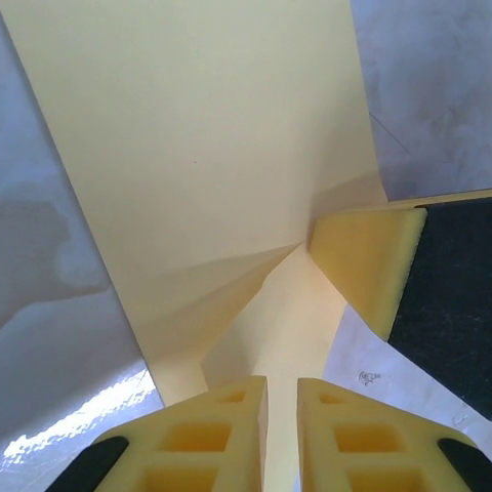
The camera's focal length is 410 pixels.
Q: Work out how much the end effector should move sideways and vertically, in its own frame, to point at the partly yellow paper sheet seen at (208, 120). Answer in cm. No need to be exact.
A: Left by 2 centimeters, up by 6 centimeters.
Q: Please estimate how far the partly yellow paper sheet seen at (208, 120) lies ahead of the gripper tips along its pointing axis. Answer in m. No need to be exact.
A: 0.04 meters.
